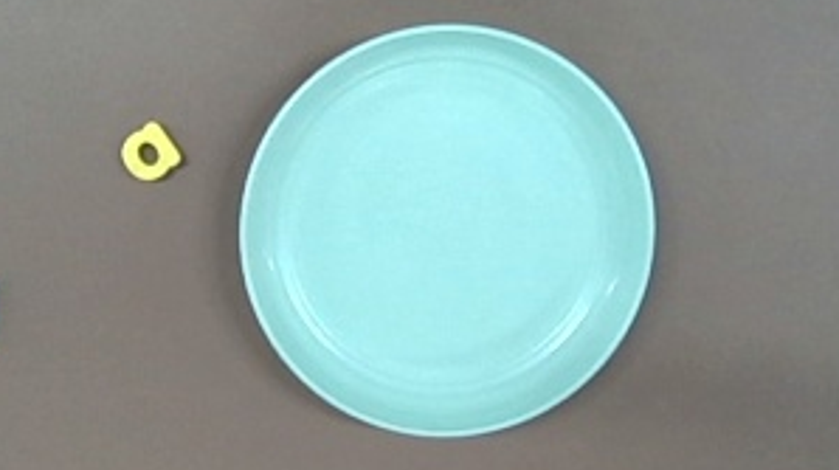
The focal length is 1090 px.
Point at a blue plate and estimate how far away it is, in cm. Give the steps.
Position in the image: (446, 201)
Opposite edges: (240, 230), (651, 230)
Size in pixels = 651 - 240 = 411 px
True size ≈ 19.8 cm
Distance from the camera = focal length * true size / size in pixels = 1090 * 19.8 / 411 = 52.5 cm
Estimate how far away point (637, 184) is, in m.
0.517
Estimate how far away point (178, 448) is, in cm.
57.3
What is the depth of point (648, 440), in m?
0.565
